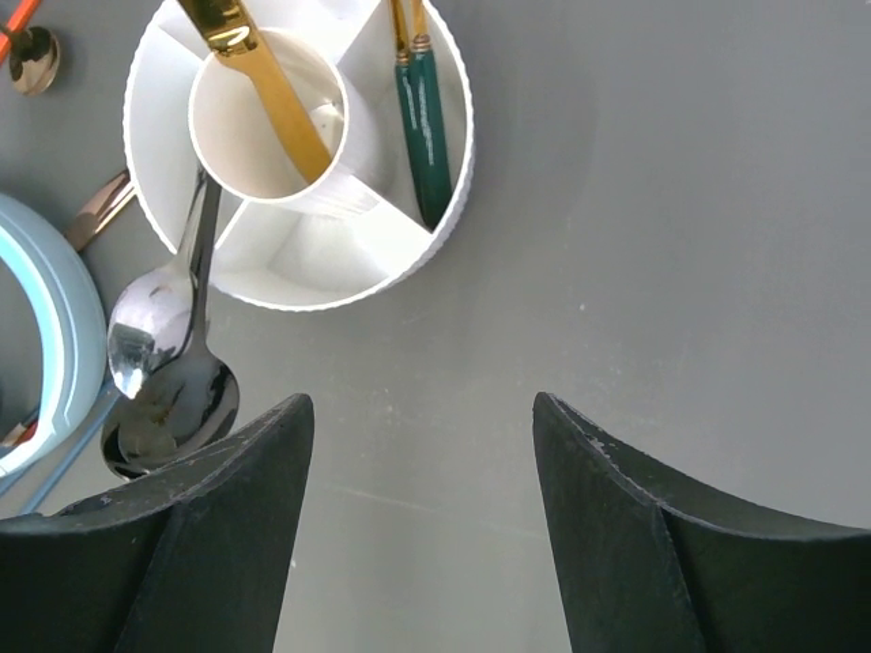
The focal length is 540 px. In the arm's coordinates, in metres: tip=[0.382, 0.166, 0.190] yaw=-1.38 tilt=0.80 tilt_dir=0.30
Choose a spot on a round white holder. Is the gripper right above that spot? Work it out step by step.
Round white holder: pixel (286, 257)
Where the gripper would land: (458, 342)
Error right in the picture ≈ -0.093 m
Error up in the picture ≈ 0.049 m
Picture right, in the arm's axes = (cos(yaw), sin(yaw)) = (cos(-1.38), sin(-1.38)) = (0.190, -0.982)
Picture up, in the arm's axes = (-sin(yaw), cos(yaw)) = (0.982, 0.190)
Move = error right · picture right + error up · picture up = -0.093 · (0.190, -0.982) + 0.049 · (0.982, 0.190) = (0.030, 0.101) m
Target = tip + move = (0.382, 0.166) + (0.030, 0.101) = (0.412, 0.267) m
Length of the move = √(0.030² + 0.101²) = 0.105 m
Lined up (within 0.02 m)? 0.105 ≥ 0.02, so no
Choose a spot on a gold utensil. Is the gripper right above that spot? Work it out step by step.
Gold utensil: pixel (222, 21)
Where the gripper would land: (458, 342)
Error right in the picture ≈ -0.073 m
Error up in the picture ≈ 0.122 m
Picture right, in the arm's axes = (cos(yaw), sin(yaw)) = (cos(-1.38), sin(-1.38)) = (0.190, -0.982)
Picture up, in the arm's axes = (-sin(yaw), cos(yaw)) = (0.982, 0.190)
Move = error right · picture right + error up · picture up = -0.073 · (0.190, -0.982) + 0.122 · (0.982, 0.190) = (0.106, 0.095) m
Target = tip + move = (0.382, 0.166) + (0.106, 0.095) = (0.488, 0.261) m
Length of the move = √(0.106² + 0.095²) = 0.142 m
Lined up (within 0.02 m)? 0.142 ≥ 0.02, so no
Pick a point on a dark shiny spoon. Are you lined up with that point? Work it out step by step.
Dark shiny spoon: pixel (183, 411)
Where the gripper would land: (458, 342)
Error right in the picture ≈ -0.085 m
Error up in the picture ≈ -0.010 m
Picture right, in the arm's axes = (cos(yaw), sin(yaw)) = (cos(-1.38), sin(-1.38)) = (0.190, -0.982)
Picture up, in the arm's axes = (-sin(yaw), cos(yaw)) = (0.982, 0.190)
Move = error right · picture right + error up · picture up = -0.085 · (0.190, -0.982) + (-0.010) · (0.982, 0.190) = (-0.026, 0.082) m
Target = tip + move = (0.382, 0.166) + (-0.026, 0.082) = (0.356, 0.248) m
Length of the move = √((-0.026)² + 0.082²) = 0.086 m
Lined up (within 0.02 m)? 0.086 ≥ 0.02, so no
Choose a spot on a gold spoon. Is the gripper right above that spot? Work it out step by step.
Gold spoon: pixel (34, 55)
Where the gripper would land: (458, 342)
Error right in the picture ≈ -0.253 m
Error up in the picture ≈ 0.170 m
Picture right, in the arm's axes = (cos(yaw), sin(yaw)) = (cos(-1.38), sin(-1.38)) = (0.190, -0.982)
Picture up, in the arm's axes = (-sin(yaw), cos(yaw)) = (0.982, 0.190)
Move = error right · picture right + error up · picture up = -0.253 · (0.190, -0.982) + 0.170 · (0.982, 0.190) = (0.119, 0.281) m
Target = tip + move = (0.382, 0.166) + (0.119, 0.281) = (0.501, 0.447) m
Length of the move = √(0.119² + 0.281²) = 0.305 m
Lined up (within 0.02 m)? 0.305 ≥ 0.02, so no
